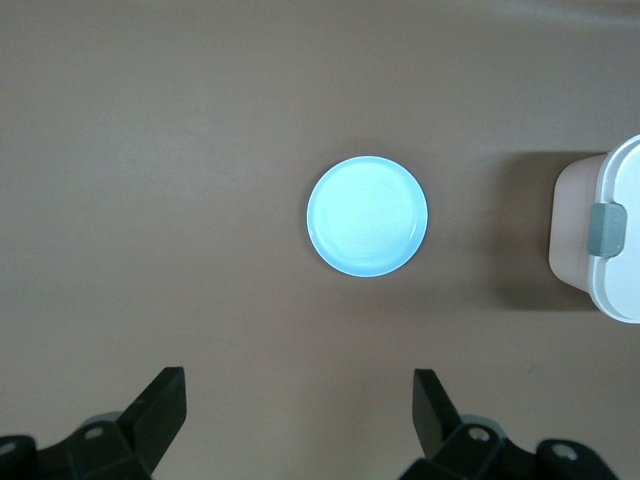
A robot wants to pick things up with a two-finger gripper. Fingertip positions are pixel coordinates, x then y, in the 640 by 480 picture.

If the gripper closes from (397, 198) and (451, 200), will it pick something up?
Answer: No

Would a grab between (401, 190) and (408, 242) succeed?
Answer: No

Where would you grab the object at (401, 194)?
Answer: [[373, 199], [428, 198]]

